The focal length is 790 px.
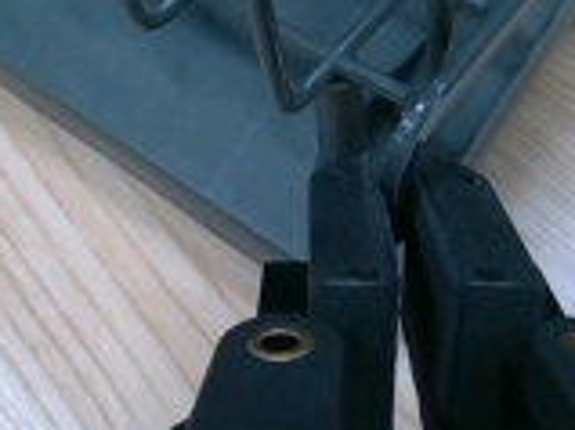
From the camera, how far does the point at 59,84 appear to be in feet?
0.517

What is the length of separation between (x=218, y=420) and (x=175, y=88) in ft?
0.320

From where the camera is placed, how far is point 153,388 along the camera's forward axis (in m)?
0.145

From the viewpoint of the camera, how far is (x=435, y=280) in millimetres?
80

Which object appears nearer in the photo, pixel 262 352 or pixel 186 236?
pixel 262 352

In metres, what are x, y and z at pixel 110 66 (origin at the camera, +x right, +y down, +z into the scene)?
(-0.035, -0.029, 0.156)

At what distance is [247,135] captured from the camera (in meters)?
0.139

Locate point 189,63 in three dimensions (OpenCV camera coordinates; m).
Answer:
(-0.018, -0.029, 0.150)

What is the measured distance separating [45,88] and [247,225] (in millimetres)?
57

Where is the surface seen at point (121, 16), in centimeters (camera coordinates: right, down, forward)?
(-3.4, -4.1, 16.1)

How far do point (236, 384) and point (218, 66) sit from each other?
0.093 metres

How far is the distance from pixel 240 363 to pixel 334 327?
1.2 cm

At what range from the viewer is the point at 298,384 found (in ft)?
0.213

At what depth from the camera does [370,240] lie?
83 millimetres

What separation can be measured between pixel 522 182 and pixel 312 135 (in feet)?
0.156

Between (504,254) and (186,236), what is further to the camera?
(186,236)

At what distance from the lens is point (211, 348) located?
0.483ft

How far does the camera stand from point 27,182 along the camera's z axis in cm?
17.0

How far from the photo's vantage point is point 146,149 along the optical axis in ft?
0.475

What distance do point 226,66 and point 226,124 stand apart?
0.013m
